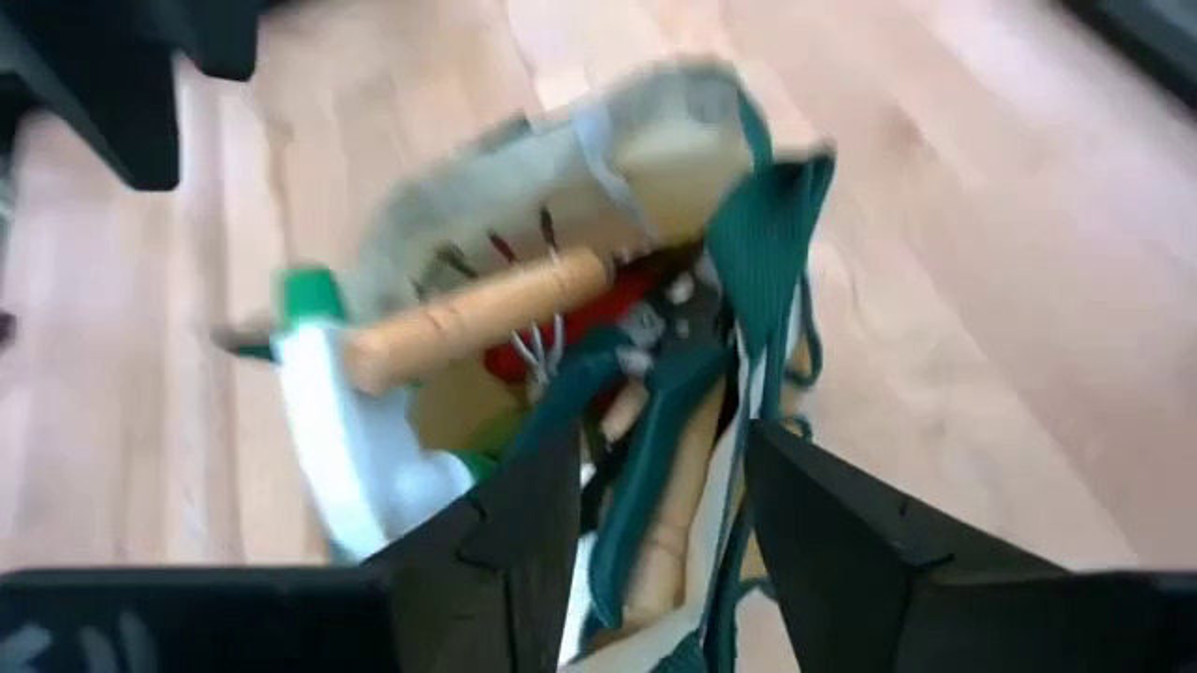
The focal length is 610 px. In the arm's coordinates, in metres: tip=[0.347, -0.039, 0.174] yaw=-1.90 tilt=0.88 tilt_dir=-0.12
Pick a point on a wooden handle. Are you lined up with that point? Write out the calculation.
Wooden handle: at (438, 333)
Spot straight below the gripper: (698, 520)
Error right in the image ≈ -0.058 m
Error up in the image ≈ 0.038 m
Image right, in the arm's axes = (cos(yaw), sin(yaw)) = (cos(-1.90), sin(-1.90)) = (-0.323, -0.946)
Image up, in the arm's axes = (-sin(yaw), cos(yaw)) = (0.946, -0.323)
Move = error right * image right + error up * image up = -0.058 * (-0.323, -0.946) + 0.038 * (0.946, -0.323) = (0.055, 0.043) m
Goal = tip + move = (0.347, -0.039) + (0.055, 0.043) = (0.402, 0.004) m
Length of the move = sqrt(0.055^2 + 0.043^2) = 0.070 m
Lined up (within 0.02 m)? 0.070 >= 0.02, so no
